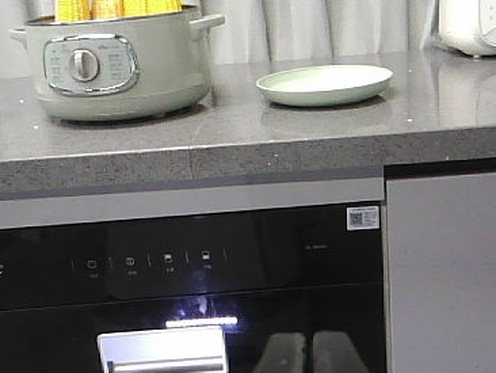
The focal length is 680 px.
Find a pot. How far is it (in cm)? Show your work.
Location: (130, 67)
Edge pixels: (32, 72), (209, 58)
Size in the image = √((209 - 32)² + (72 - 58)²) = 178 px
True size ≈ 23.3 cm
Depth = focal length · true size / size in the image = 680 · 23.3 / 178 = 89.0 cm
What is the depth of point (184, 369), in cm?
91.2
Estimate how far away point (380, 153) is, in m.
0.785
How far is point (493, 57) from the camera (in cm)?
121.6
